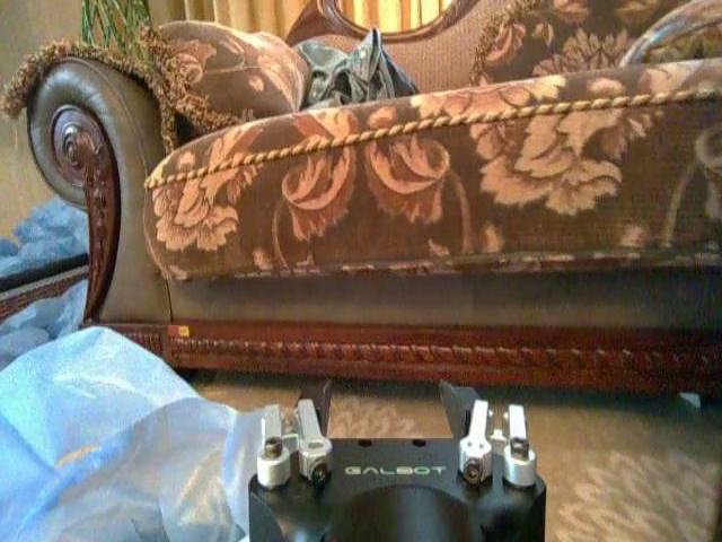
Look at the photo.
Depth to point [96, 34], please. approximately 156.7 centimeters
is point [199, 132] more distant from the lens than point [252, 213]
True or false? true
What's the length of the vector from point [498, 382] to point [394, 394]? approximately 24.4 centimeters
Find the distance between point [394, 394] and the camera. approximately 83.4 centimeters
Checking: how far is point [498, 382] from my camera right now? approximately 67.8 centimeters
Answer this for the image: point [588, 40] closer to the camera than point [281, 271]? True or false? false
